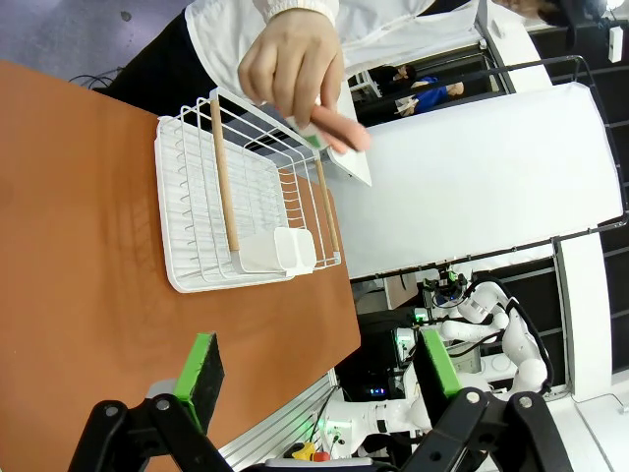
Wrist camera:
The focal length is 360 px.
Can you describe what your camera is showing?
A person's hand holds a pinkish item over a white wire rack on an orange-brown tabletop, with your green-tipped gripper in front and robotic equipment in the background.

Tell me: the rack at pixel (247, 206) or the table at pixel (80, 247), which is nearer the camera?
table

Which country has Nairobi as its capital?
Kenya

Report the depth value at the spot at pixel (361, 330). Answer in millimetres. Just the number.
2150

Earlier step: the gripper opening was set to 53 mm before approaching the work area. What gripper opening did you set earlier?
53 mm

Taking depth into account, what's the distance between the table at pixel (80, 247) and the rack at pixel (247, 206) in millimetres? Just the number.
425

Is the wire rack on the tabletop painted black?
No, the wire rack is white.

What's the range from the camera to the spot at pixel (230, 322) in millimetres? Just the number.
644

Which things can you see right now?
I can see a white wire rack with wooden bars, a small white cup-like holder, a hand holding a pinkish item, an orange-brown tabletop, my gripper's fingers and a white robot arm.

